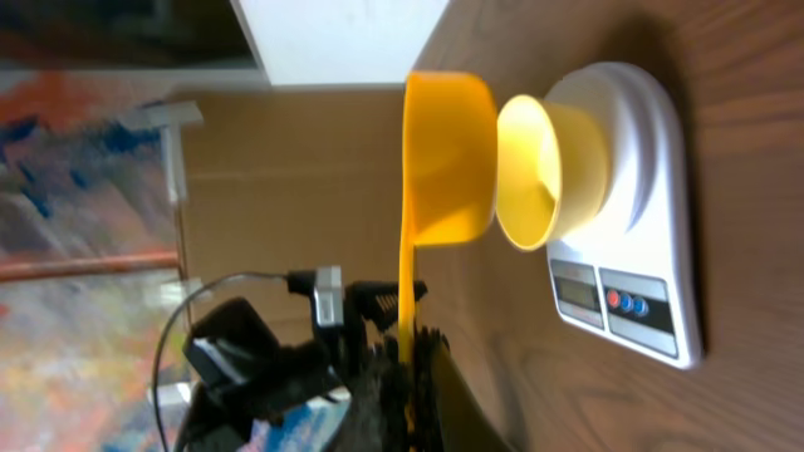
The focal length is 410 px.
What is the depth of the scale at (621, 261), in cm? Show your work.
Physical size ≈ 21.5 cm
Opposite edges: (602, 63), (628, 346)
Size in pixels = sqrt((628 - 602)^2 + (346 - 63)^2) = 284 px
Depth = focal length * physical size / size in pixels = 410 * 21.5 / 284 = 31.0 cm
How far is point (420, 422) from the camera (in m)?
0.06
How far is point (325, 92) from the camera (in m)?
1.06
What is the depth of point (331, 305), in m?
0.36
